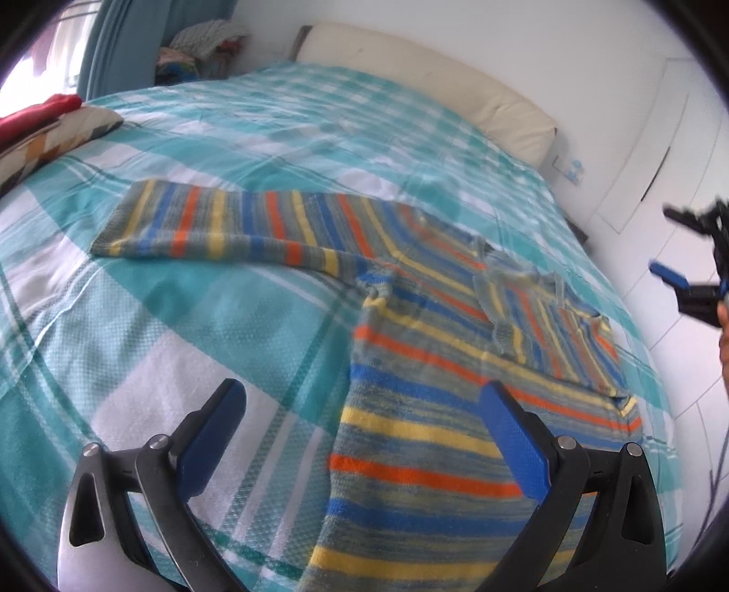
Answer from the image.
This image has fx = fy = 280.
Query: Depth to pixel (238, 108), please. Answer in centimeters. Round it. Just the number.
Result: 49
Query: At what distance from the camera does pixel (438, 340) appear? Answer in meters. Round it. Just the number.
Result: 0.19
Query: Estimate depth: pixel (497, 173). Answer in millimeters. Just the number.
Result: 989
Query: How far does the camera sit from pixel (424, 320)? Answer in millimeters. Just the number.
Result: 198
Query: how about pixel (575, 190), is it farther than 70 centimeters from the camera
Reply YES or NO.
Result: YES
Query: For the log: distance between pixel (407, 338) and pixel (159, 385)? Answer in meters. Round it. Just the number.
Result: 0.15
